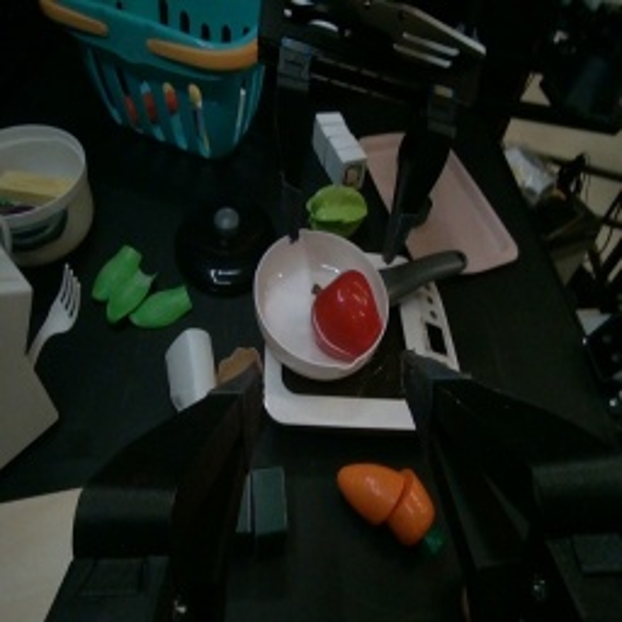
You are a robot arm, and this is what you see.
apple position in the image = (346, 312)
